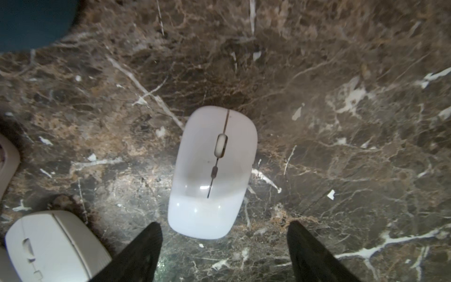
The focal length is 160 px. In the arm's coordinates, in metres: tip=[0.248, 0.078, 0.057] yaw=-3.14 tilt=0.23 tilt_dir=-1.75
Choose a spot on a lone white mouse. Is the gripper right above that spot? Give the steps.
Lone white mouse: pixel (212, 170)
Where the gripper would land: (224, 203)
Error right in the picture: about -0.008 m
Error up in the picture: about 0.025 m
Picture right, in the arm's axes = (cos(yaw), sin(yaw)) = (cos(-3.14), sin(-3.14)) = (-1.000, -0.002)
Picture up, in the arm's axes = (-sin(yaw), cos(yaw)) = (0.002, -1.000)
Move = error right * picture right + error up * picture up = -0.008 * (-1.000, -0.002) + 0.025 * (0.002, -1.000) = (0.008, -0.025) m
New position = tip + move = (0.248, 0.078) + (0.008, -0.025) = (0.256, 0.053) m
Length of the move = sqrt(0.008^2 + (-0.025)^2) = 0.026 m
Lined up (within 0.02 m)? 0.026 >= 0.02, so no
